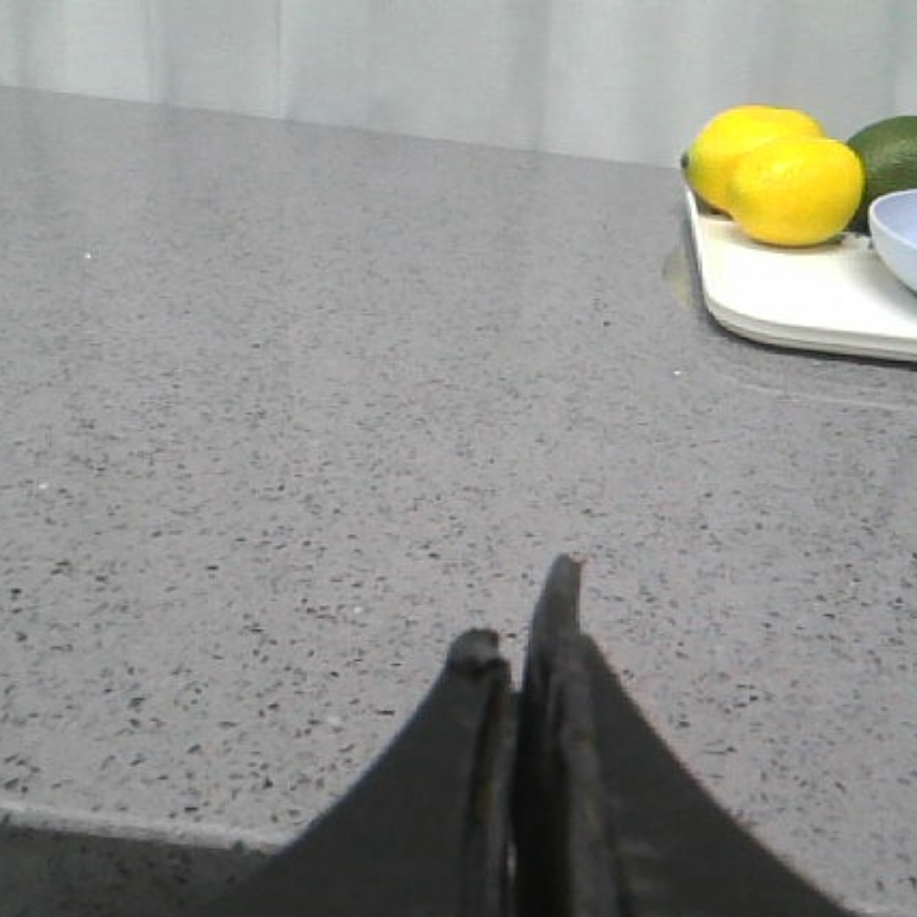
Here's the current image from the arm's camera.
[INFO] the whole lemon at (795, 192) physical width: 7 centimetres
[INFO] the tray at (827, 299) z-depth: 50 centimetres
[INFO] the whole lemon at (795, 192) observed depth: 54 centimetres
